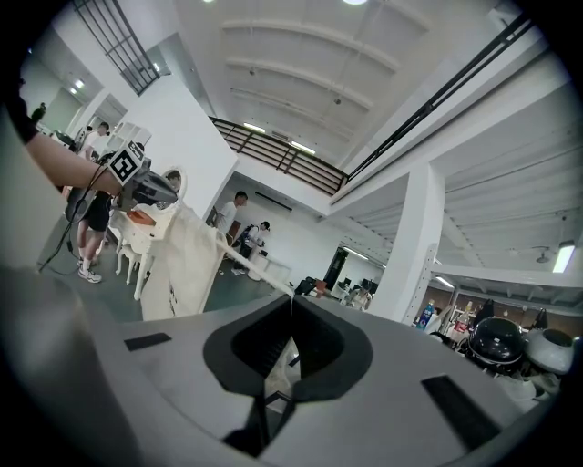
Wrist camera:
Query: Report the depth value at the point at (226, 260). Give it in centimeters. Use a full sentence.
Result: From the lens, the point at (226, 260) is about 406 cm away.
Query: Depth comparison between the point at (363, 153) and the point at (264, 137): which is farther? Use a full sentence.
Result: Of the point at (363, 153) and the point at (264, 137), the more remote from the camera is the point at (363, 153).
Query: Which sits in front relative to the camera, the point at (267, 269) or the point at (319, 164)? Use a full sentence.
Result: Between the point at (319, 164) and the point at (267, 269), the nearer to the camera turns out to be the point at (319, 164).
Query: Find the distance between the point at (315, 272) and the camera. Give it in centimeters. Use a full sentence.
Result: Looking through the camera, the point at (315, 272) is about 428 cm away.
